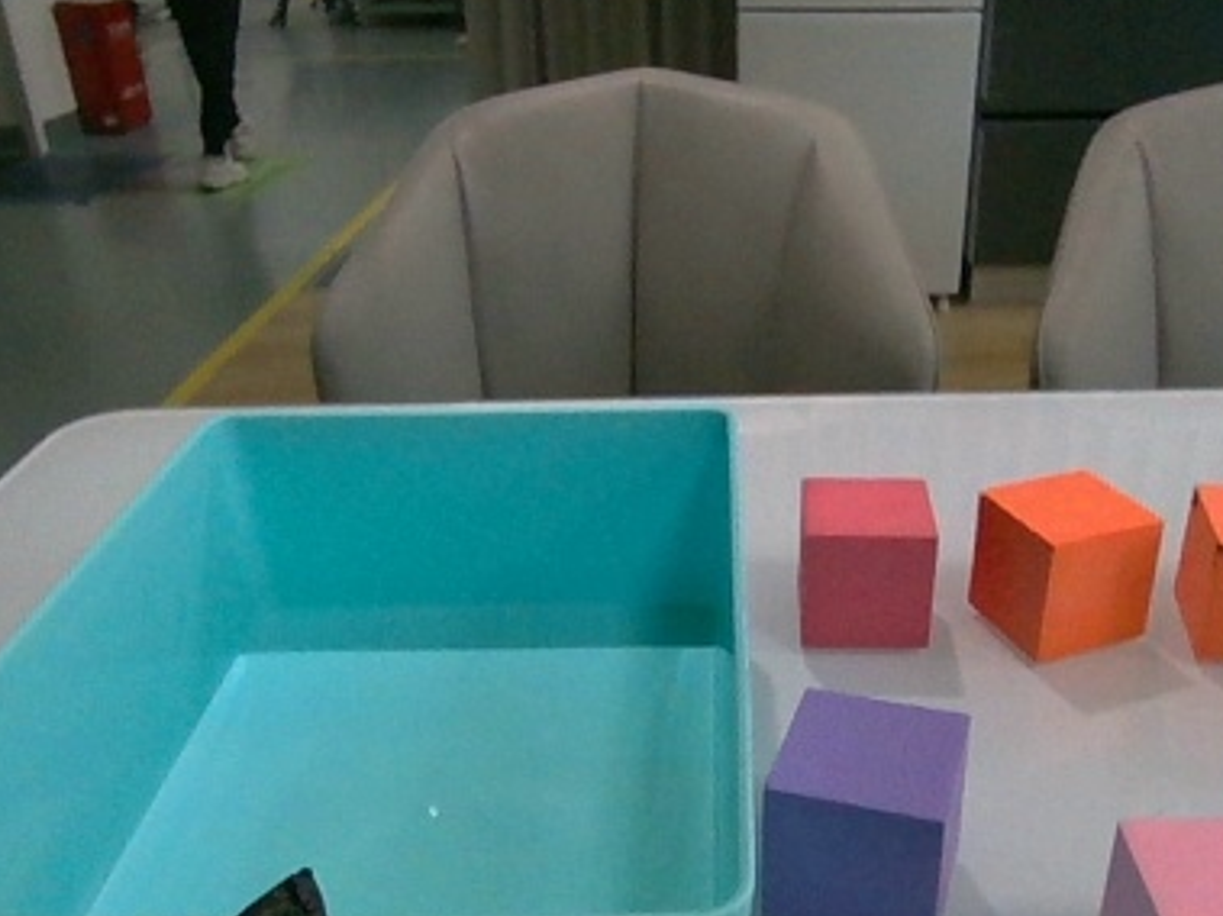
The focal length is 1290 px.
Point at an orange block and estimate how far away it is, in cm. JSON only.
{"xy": [1066, 546], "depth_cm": 54.5}
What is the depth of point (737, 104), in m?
1.02
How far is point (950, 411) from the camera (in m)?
0.84
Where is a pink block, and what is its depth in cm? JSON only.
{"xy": [872, 537], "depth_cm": 55.6}
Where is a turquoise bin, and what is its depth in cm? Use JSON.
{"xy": [421, 659], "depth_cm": 58.5}
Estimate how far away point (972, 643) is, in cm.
59.4
